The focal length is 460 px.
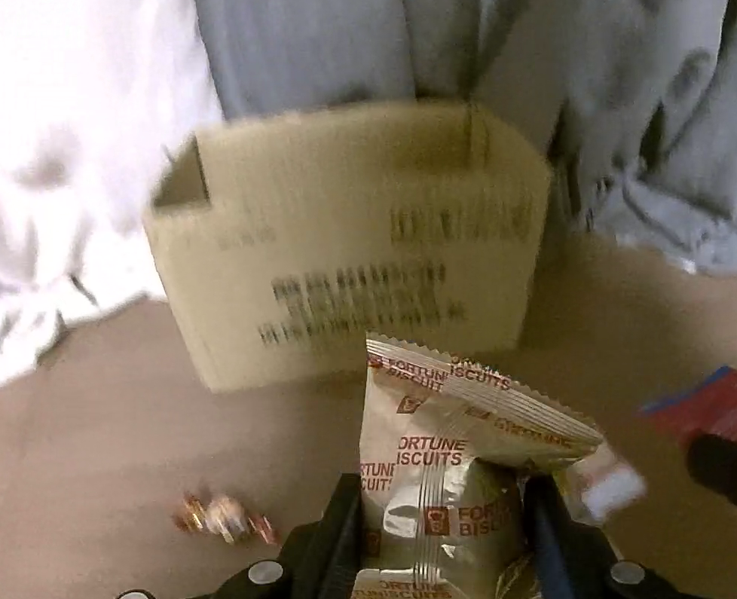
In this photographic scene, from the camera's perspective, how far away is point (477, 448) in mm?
100

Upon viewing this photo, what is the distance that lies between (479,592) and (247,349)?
0.234 meters

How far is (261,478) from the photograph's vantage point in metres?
0.266

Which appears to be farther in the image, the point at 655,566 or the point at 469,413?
the point at 655,566

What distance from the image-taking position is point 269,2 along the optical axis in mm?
306

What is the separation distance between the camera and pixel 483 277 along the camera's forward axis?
0.282 meters

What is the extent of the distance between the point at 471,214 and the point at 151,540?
10.63 inches

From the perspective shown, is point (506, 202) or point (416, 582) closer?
point (416, 582)

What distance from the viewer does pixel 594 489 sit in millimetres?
231

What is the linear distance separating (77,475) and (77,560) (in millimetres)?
69

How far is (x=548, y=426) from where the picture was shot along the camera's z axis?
0.098 metres

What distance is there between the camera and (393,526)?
0.098 m

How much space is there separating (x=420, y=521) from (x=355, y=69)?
0.331 metres

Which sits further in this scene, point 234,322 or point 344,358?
point 344,358

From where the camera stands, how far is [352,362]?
31.5cm

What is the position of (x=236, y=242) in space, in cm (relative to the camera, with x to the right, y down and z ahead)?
(-7.2, -3.2, 24.4)

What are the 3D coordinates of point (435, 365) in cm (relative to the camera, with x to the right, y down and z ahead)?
(1.6, 1.6, 10.9)
